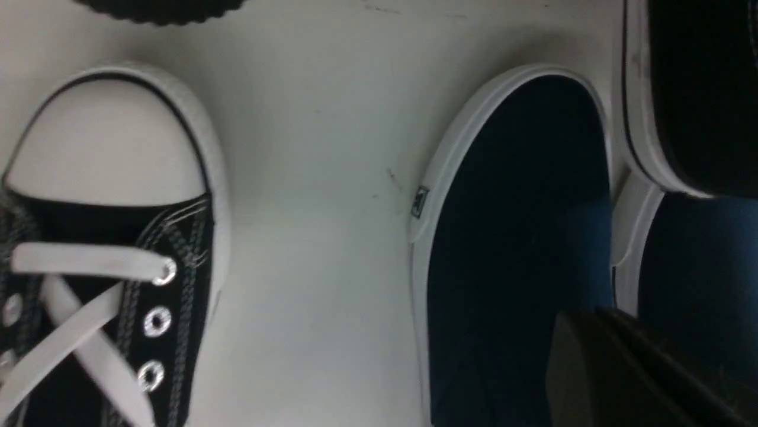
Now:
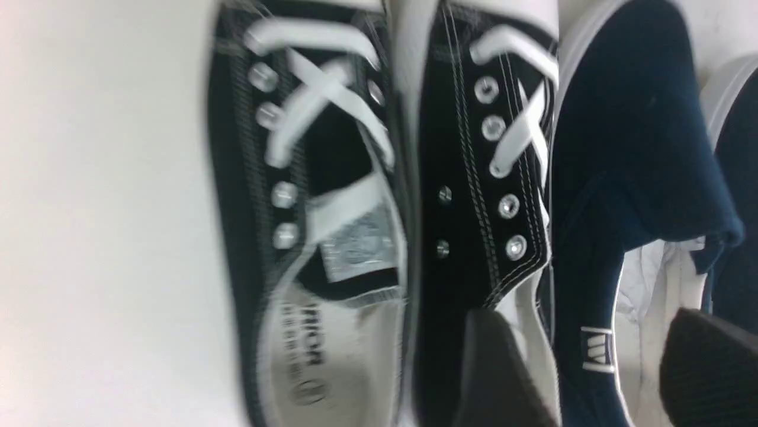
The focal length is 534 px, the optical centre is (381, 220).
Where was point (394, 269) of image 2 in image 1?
out of view
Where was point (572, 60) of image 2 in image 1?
[456, 162]
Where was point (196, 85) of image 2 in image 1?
hidden
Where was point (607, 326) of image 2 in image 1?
out of view
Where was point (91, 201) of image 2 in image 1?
out of view
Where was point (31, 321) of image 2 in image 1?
out of view
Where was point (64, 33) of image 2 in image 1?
out of view
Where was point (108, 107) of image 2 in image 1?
out of view
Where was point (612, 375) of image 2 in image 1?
out of view
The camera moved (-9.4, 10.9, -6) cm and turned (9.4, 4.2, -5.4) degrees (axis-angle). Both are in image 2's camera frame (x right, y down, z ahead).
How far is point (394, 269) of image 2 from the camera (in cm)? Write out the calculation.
Same point in image 1: out of view, so can't triangulate
Estimated depth ~ 21.8 cm
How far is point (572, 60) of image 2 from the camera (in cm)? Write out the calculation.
Same point in image 1: (456, 162)
Lens distortion: small
Without the rotation = (456, 162) rotated by (-9.4, -4.2, 5.4) degrees = (417, 255)
Parallax in y = 255 - 60 = 195 px
Pixels from centre = 255 - 220 = 35 px
Depth = (focal length * move down - pixels from centre * move ahead) / parallax = (534 * 10.9 - 35 * (-6)) / 195 = (5820.6 - (-210)) / 195 = 6030.6 / 195 = 30.9 cm
